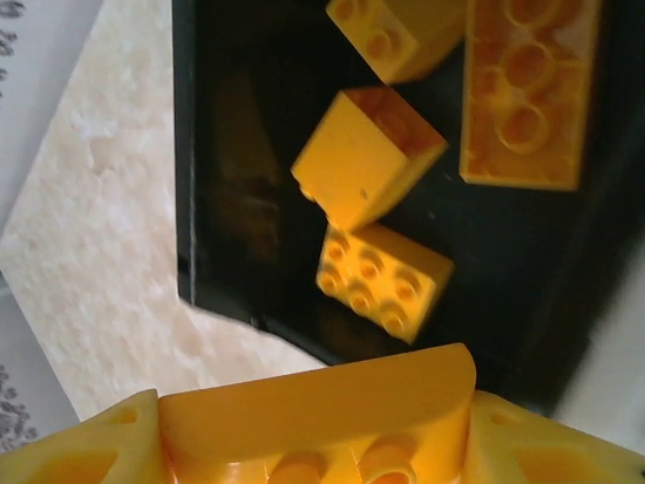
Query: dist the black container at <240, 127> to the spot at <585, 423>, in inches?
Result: 6.3 inches.
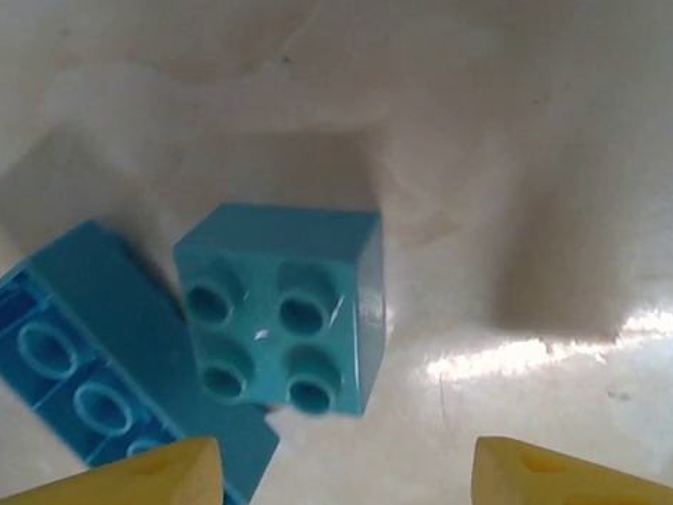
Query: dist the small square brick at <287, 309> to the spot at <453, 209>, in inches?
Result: 1.3 inches.
